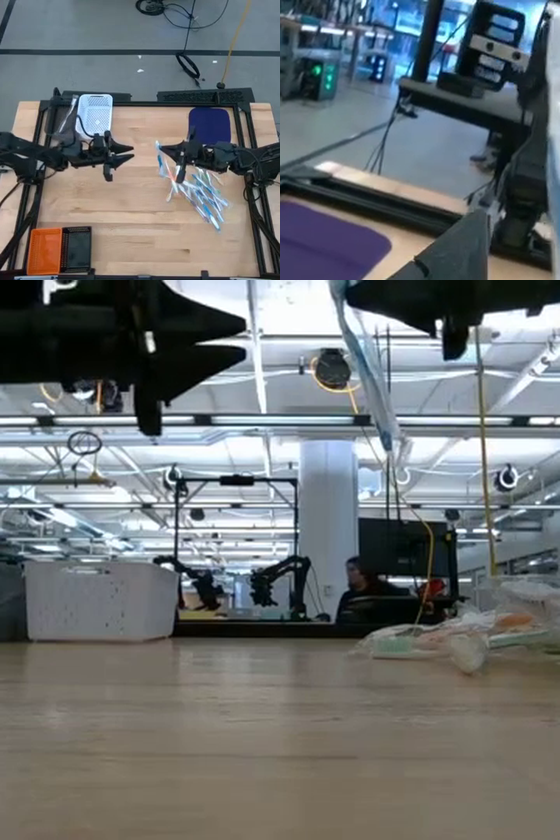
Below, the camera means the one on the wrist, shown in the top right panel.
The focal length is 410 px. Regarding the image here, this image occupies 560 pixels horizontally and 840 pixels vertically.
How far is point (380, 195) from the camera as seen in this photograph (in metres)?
0.69

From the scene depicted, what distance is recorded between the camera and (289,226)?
57.1cm

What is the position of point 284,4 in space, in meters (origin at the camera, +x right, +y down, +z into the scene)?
(-1.492, -1.532, 4.973)

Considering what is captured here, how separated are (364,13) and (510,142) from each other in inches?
175.80

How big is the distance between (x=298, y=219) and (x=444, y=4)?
780 millimetres

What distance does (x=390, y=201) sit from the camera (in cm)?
67.9

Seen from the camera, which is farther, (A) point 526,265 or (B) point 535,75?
(A) point 526,265

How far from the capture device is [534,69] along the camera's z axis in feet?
0.77

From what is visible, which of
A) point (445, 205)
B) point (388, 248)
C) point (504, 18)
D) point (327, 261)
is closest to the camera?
point (504, 18)

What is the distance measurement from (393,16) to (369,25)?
31.5cm

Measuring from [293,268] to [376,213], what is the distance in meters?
0.17

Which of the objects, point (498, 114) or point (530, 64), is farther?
point (498, 114)

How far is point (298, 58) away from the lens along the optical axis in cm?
484.6

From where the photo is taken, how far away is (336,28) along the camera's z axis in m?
5.16

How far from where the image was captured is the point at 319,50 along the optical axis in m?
4.96

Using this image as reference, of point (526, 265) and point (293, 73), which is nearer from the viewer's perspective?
point (526, 265)

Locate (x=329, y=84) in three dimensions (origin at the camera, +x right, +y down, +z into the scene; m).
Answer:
(-1.008, -0.638, 4.965)

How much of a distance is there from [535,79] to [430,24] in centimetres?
98.6

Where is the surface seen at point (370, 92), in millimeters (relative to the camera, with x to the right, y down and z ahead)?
(-602, -600, 5450)

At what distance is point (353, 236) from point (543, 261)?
0.28m

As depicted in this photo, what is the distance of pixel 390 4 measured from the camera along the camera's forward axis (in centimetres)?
503.9

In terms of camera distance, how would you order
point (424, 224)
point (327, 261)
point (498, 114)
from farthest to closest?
point (498, 114), point (424, 224), point (327, 261)

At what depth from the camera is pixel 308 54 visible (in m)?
4.87
